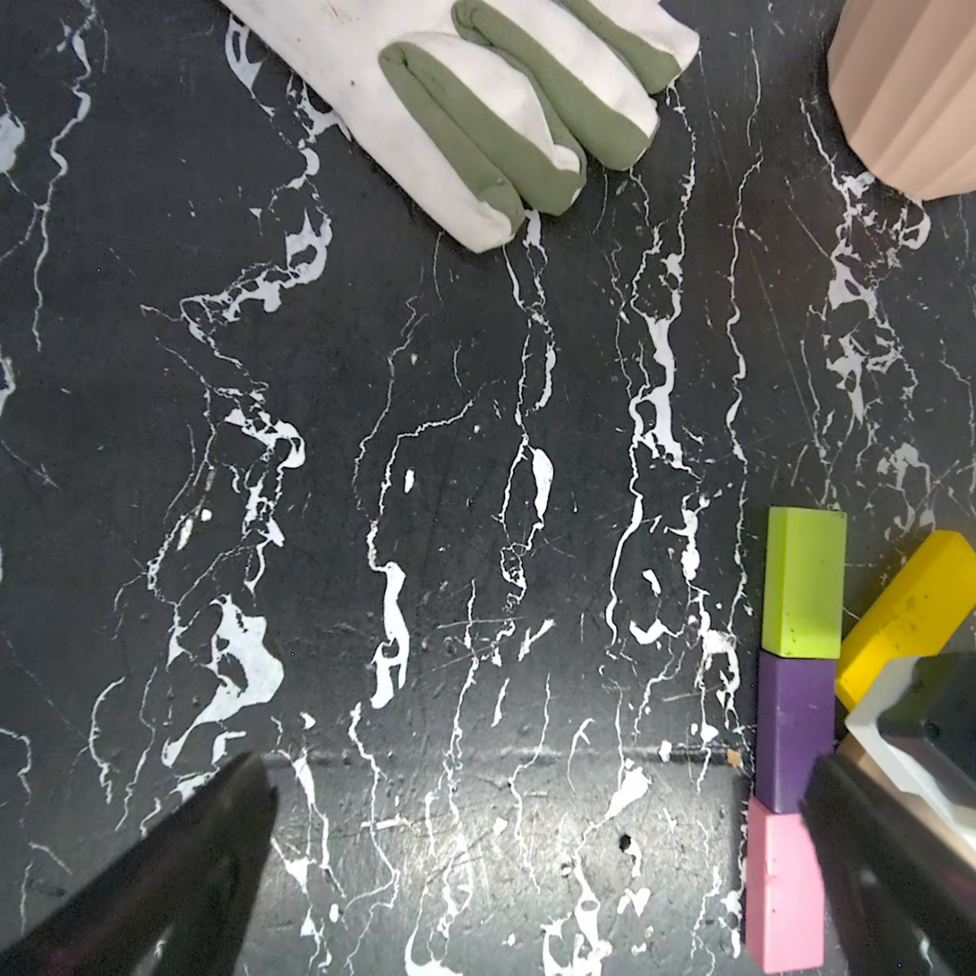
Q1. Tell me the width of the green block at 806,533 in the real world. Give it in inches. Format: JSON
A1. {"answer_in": 1.3}

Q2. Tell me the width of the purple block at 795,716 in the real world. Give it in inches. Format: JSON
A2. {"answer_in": 1.3}

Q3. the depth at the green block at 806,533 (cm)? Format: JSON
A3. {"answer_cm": 23.9}

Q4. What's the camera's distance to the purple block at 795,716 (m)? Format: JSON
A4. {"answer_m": 0.234}

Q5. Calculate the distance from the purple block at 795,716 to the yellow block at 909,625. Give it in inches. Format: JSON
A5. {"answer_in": 2.7}

